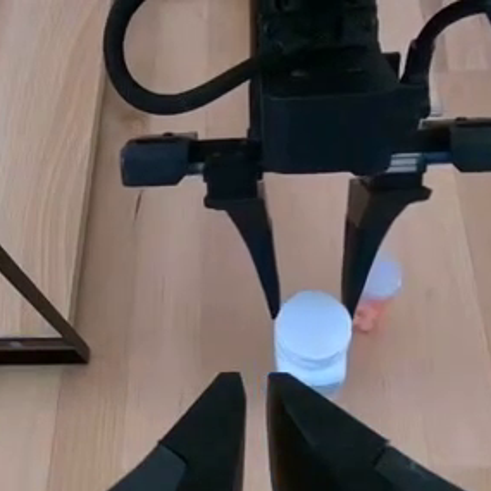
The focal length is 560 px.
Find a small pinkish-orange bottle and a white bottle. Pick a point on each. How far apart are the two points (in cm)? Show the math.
Small pinkish-orange bottle: pixel (383, 281), depth ≈ 31.8 cm
White bottle: pixel (314, 319), depth ≈ 28.8 cm
Difference across the image ≈ 5.0 cm
Depth difference = 31.8 - 28.8 = 3.0 cm
Straight-line distance = √(difference across the image² + depth difference²) = √(5.0² + 3.0²) = 5.8 cm
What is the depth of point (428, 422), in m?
0.343
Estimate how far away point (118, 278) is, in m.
0.409
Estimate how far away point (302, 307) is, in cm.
29.1
